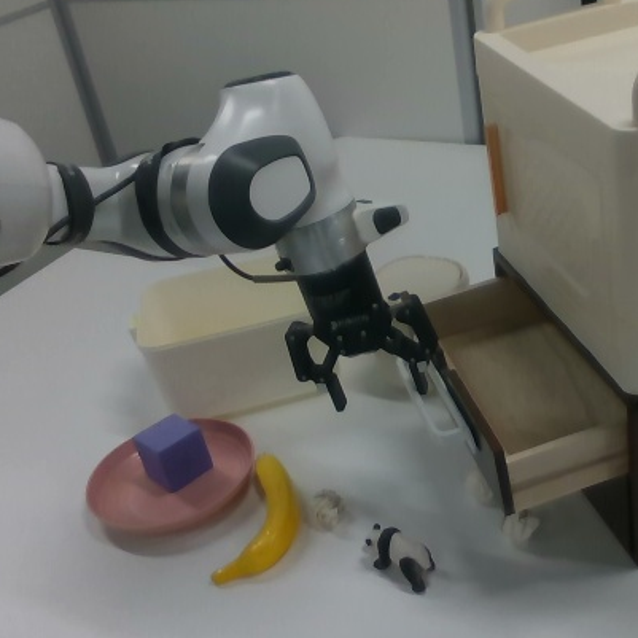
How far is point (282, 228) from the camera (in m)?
0.824
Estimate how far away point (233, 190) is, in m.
0.782
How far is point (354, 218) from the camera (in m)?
0.907
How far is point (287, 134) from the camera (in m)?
0.838
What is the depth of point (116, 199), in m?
0.829
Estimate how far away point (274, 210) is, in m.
0.807
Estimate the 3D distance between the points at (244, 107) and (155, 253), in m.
0.156
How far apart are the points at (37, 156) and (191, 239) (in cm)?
18.8
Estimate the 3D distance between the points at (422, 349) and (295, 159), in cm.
23.8
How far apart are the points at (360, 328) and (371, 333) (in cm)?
1.2
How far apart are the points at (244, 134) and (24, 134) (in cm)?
20.2
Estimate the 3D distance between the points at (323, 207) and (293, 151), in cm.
7.1
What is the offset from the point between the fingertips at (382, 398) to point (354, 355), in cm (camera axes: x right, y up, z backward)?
-2.7, 4.5, 3.1
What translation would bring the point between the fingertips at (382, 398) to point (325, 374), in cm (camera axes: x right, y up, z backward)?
-5.7, 2.5, 2.2
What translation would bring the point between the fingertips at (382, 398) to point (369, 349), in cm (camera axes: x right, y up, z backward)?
-1.0, 5.2, 4.2
